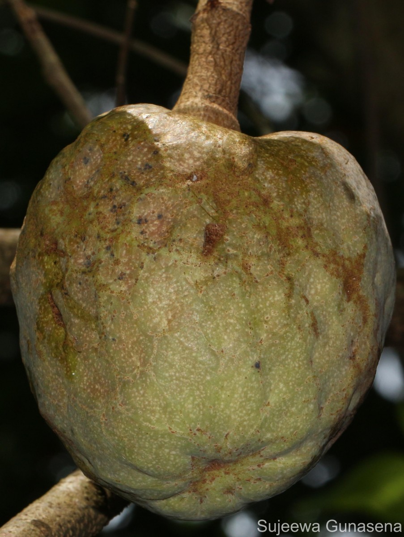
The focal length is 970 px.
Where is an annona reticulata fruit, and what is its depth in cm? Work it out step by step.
Pixel: (202, 304)
Endpoints: (195, 517), (205, 124)
Apparent size = sqrt((205 - 195)^2 + (517 - 124)^2) = 393 px
Actual size ≈ 10.0 cm
Distance = focal length * actual size / apparent size = 970 * 10.0 / 393 = 24.7 cm
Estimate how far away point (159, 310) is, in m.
0.237
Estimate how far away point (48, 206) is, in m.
0.258
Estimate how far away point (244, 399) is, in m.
0.238
